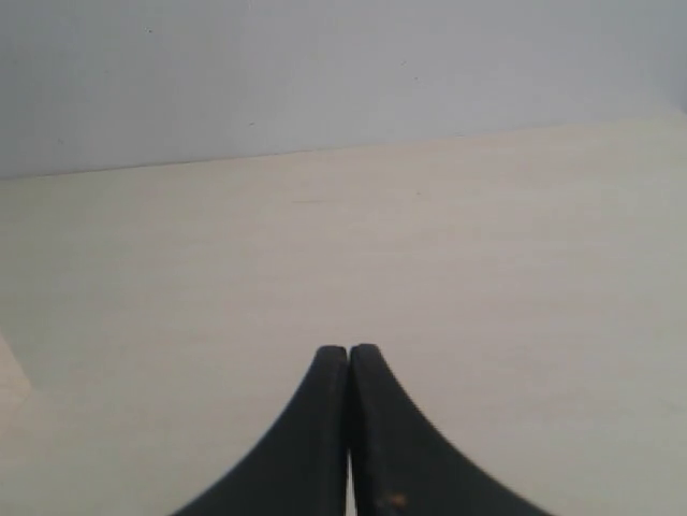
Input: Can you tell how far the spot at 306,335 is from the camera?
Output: 40.1 cm
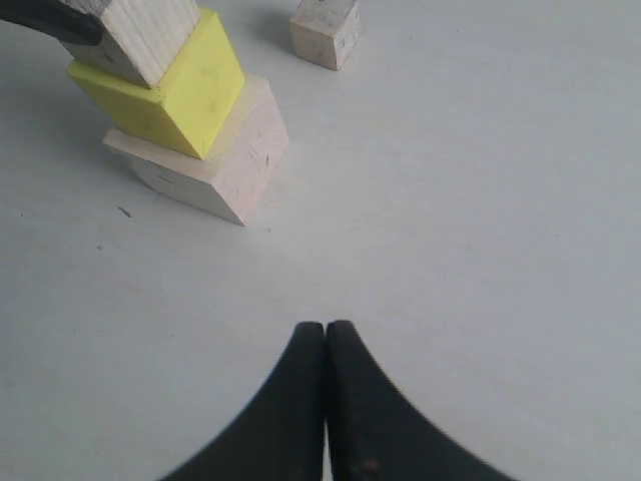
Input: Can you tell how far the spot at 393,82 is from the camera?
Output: 39.3 cm
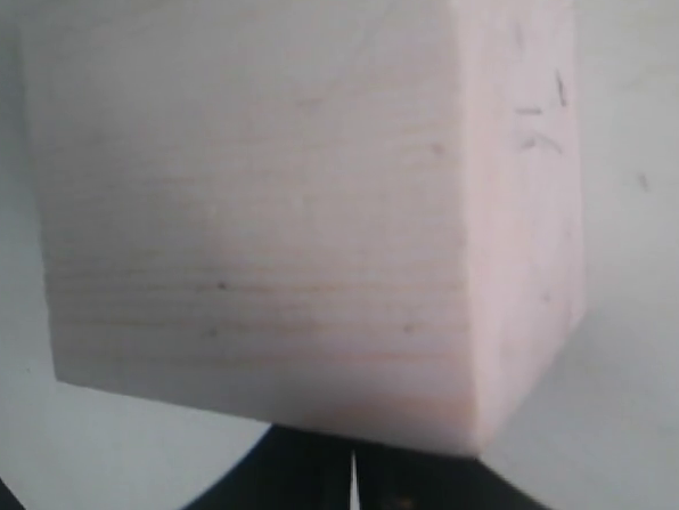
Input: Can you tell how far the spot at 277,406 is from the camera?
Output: 7.6 cm
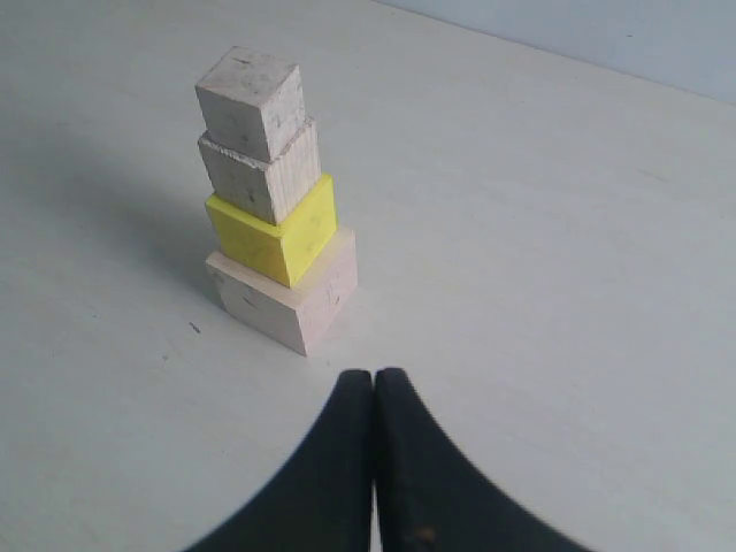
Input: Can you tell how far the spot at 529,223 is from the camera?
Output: 52.3 cm
